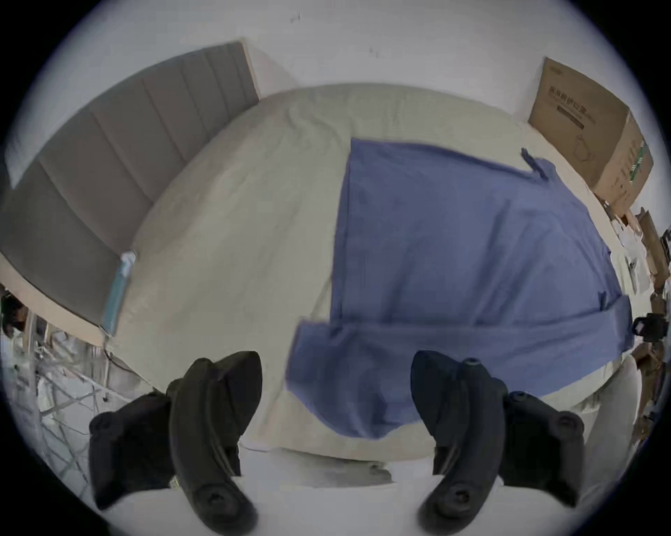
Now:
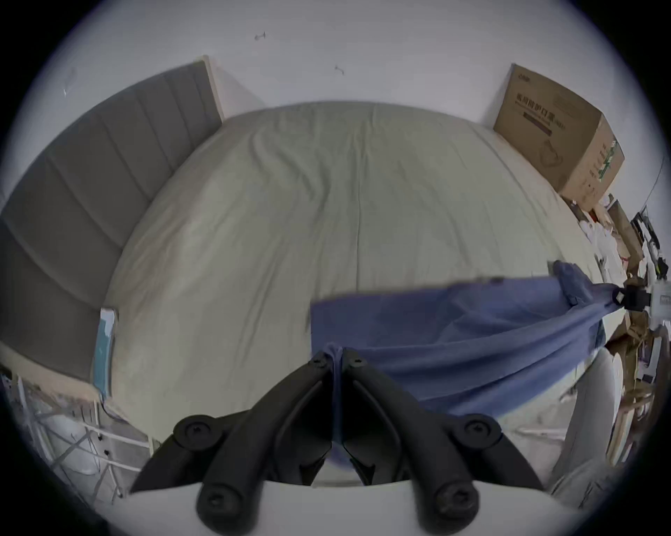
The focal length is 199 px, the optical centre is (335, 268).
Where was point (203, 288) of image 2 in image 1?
[226, 223]
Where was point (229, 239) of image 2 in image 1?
[258, 183]
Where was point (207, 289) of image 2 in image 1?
[229, 223]
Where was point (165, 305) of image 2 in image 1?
[186, 240]
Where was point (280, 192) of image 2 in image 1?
[312, 147]
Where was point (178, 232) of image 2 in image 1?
[209, 181]
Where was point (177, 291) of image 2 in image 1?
[199, 228]
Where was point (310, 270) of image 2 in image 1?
[335, 208]
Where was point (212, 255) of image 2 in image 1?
[239, 196]
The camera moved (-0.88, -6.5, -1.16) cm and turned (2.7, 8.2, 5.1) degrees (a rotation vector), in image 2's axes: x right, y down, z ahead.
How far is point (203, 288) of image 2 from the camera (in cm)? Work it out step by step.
Same point in image 1: (226, 223)
Lens distortion: too large to triangulate
Depth ≈ 23.8 cm
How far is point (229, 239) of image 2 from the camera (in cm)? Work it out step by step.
Same point in image 1: (258, 183)
Lens distortion: too large to triangulate
Depth ≈ 28.2 cm
